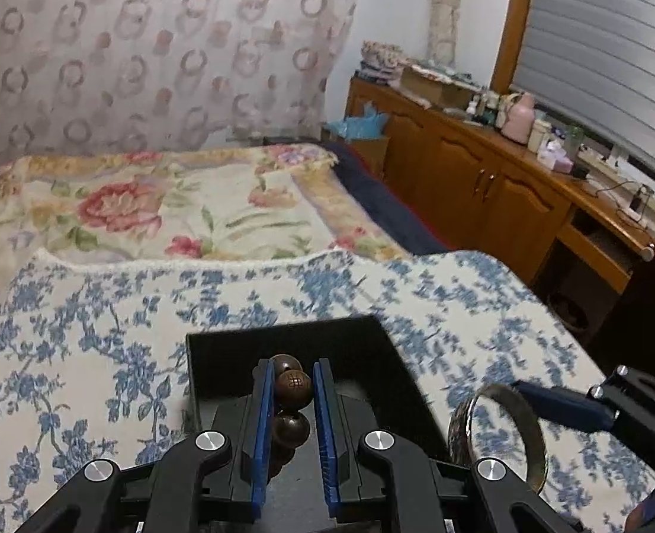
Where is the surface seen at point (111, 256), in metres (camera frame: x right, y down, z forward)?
(-0.484, -0.026, 0.715)

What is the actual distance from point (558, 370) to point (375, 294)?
0.718 feet

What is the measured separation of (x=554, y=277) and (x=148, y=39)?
2.197 metres

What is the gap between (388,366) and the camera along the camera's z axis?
231 mm

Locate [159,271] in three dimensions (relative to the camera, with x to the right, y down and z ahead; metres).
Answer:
(-0.343, 0.009, 0.688)

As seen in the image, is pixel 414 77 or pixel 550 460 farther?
pixel 414 77

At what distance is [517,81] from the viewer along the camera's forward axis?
1.592m

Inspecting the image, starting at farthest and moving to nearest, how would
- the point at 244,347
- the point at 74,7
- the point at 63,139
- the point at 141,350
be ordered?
1. the point at 63,139
2. the point at 74,7
3. the point at 141,350
4. the point at 244,347

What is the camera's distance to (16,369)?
0.643ft

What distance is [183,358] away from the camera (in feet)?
0.824

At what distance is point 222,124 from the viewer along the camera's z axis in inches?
74.59

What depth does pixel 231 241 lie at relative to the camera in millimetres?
861

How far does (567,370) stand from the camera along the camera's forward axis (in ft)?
1.054

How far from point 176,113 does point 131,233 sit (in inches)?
48.57

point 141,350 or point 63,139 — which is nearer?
point 141,350

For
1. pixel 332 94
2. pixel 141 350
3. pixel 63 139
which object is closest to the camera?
pixel 141 350

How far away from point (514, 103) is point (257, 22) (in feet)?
4.449

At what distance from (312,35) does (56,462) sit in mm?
2154

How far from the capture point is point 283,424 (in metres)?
0.110

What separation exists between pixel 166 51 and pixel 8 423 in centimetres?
189.9

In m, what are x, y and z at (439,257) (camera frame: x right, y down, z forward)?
(0.138, -0.011, 0.437)

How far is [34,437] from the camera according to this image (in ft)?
0.535

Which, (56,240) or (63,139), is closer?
(56,240)
